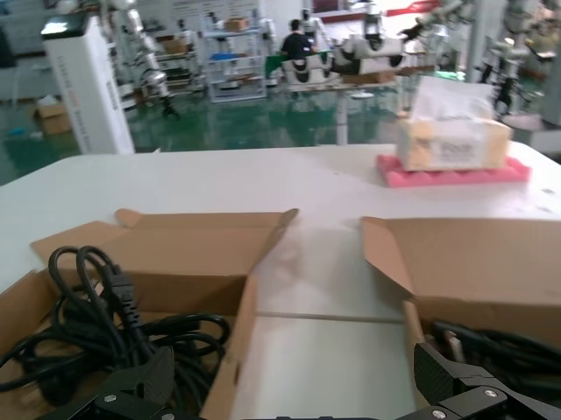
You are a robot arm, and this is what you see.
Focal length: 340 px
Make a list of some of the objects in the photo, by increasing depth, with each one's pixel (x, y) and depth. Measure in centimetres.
black power cable: [100, 317]; 28.5 cm
brown cardboard box: [501, 275]; 31.4 cm
brown cardboard box: [175, 263]; 38.2 cm
tissue pack: [450, 125]; 54.4 cm
pink foam tray: [390, 166]; 62.0 cm
brown cardboard box: [387, 76]; 172.8 cm
brown cardboard box: [53, 119]; 475.7 cm
brown cardboard box: [234, 24]; 551.3 cm
white metal shelf: [215, 34]; 561.1 cm
white metal shelf: [237, 97]; 579.3 cm
brown cardboard box: [171, 46]; 602.5 cm
white metal shelf: [162, 58]; 606.8 cm

